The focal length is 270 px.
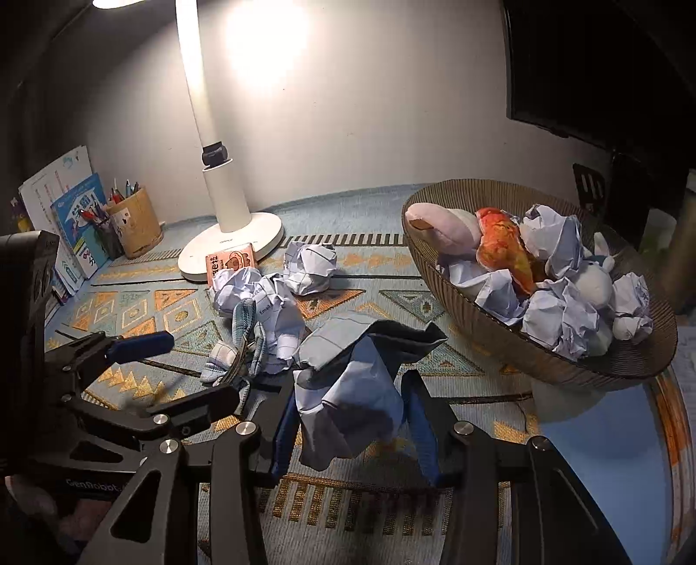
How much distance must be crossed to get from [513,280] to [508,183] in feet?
0.584

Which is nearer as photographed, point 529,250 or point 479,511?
point 479,511

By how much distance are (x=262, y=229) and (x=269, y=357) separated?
21.8cm

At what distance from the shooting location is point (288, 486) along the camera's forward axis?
0.130m

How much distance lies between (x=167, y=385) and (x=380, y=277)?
0.226 meters

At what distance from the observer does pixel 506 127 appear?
0.256m

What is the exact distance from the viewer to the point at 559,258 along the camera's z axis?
145mm

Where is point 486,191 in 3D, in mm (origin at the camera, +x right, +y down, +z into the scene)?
(158, -135, 262)

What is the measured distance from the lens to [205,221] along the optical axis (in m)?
0.430

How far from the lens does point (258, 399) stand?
0.176 meters

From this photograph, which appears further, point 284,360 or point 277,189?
point 277,189

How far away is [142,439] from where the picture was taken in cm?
7.4

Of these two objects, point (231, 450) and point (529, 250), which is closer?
point (231, 450)

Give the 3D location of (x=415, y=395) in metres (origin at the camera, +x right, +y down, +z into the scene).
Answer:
(0.025, 0.033, 0.097)

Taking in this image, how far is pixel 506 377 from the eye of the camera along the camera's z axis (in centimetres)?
16.6

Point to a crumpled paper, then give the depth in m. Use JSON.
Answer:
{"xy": [348, 383], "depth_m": 0.097}

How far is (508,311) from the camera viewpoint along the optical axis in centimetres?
15.5

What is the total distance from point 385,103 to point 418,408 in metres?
0.353
